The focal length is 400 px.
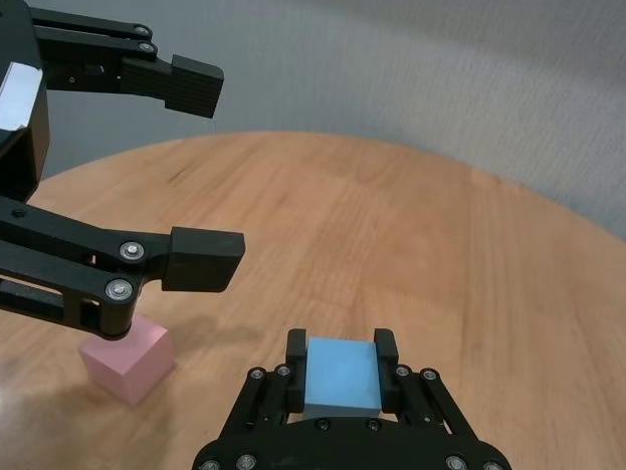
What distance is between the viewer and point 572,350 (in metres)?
0.262

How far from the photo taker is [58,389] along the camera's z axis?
203mm

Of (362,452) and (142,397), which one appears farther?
(142,397)

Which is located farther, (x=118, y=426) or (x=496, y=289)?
(x=496, y=289)

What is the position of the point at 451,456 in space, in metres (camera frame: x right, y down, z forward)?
(0.037, 0.059, 0.104)

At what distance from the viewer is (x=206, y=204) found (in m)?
0.342

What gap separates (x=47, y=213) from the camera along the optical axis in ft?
0.279

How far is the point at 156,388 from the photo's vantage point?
0.209 metres

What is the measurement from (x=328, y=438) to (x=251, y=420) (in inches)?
1.11

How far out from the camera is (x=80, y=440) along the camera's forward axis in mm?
185

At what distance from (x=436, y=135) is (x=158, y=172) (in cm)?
31.3

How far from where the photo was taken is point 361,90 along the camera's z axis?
1.624ft

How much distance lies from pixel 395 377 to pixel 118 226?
25.2 centimetres

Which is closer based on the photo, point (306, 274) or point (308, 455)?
point (308, 455)

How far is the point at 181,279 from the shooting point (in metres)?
0.101

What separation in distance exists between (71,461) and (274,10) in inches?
20.23

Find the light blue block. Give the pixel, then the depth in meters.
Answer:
[343, 377], 0.145 meters

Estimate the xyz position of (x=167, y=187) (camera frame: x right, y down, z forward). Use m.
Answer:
(-0.130, -0.043, 0.355)
